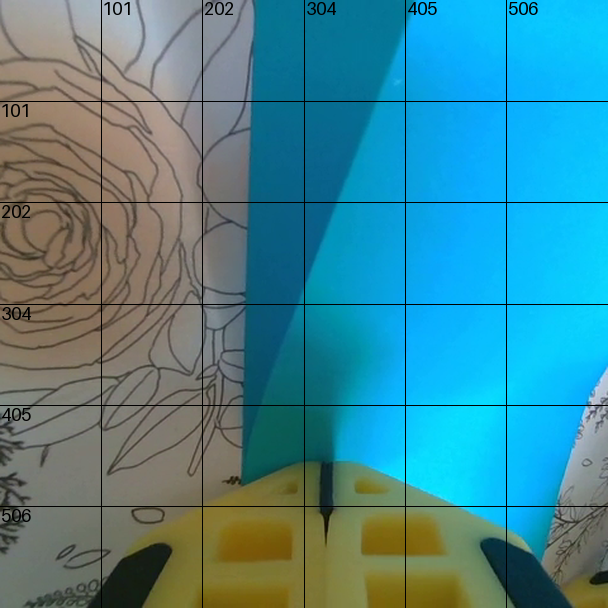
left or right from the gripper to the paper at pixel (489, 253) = right
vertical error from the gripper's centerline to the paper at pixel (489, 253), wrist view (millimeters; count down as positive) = -38
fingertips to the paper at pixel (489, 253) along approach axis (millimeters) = 25
